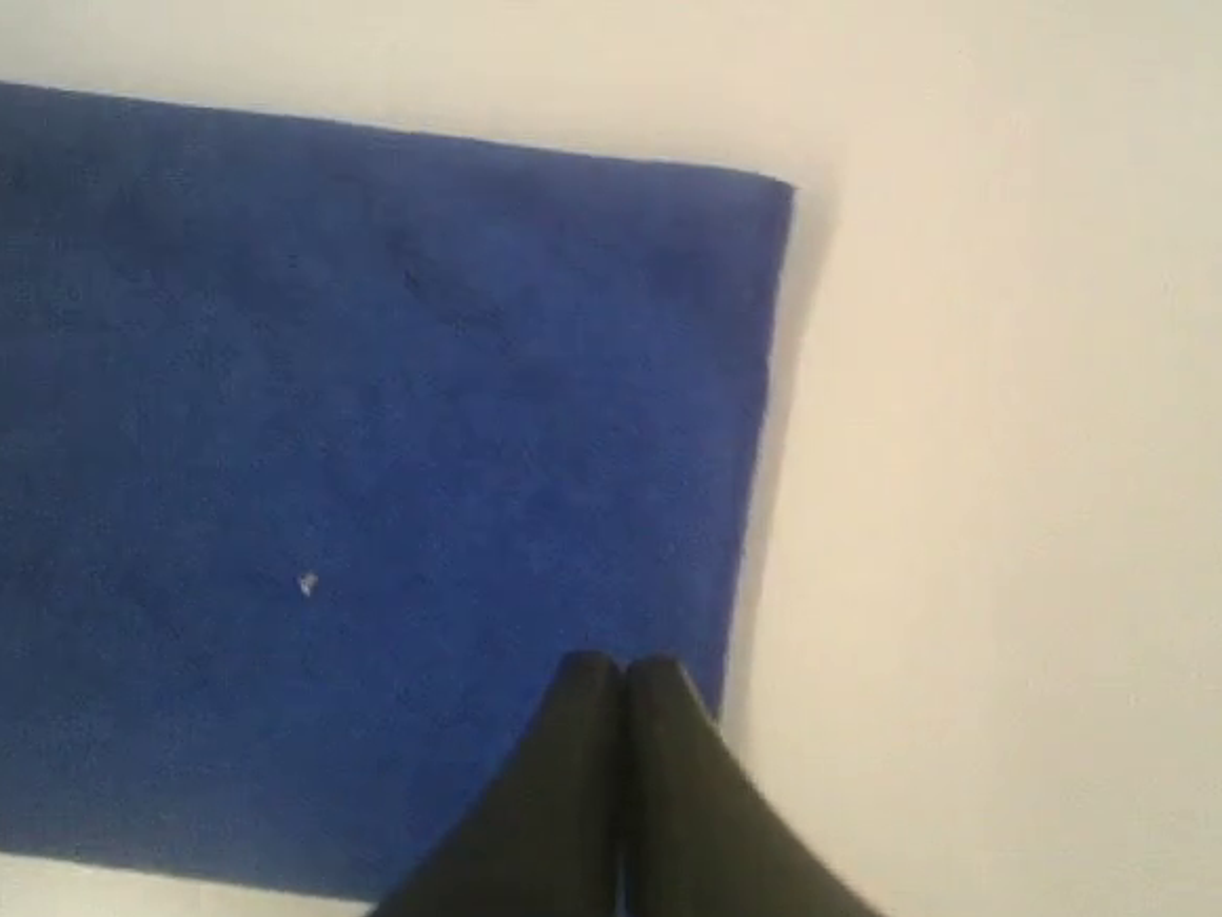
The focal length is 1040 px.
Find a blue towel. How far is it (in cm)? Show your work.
Position in the image: (342, 422)
Edges: (280, 886), (371, 128)
Span in the image = √((371 − 280)² + (886 − 128)²) = 763 px
Physical span ≈ 19.4 cm
Distance from the camera = focal length × physical span / span in the image = 1040 × 19.4 / 763 = 26.4 cm
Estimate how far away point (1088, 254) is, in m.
0.26
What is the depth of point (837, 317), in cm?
26.8
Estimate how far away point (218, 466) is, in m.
0.27
